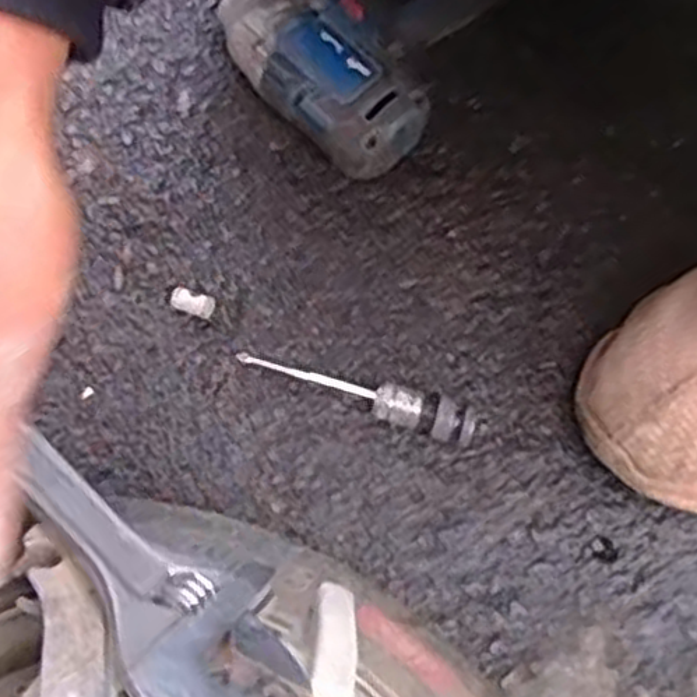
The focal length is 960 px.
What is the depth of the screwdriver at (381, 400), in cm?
49.0
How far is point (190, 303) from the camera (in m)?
0.51
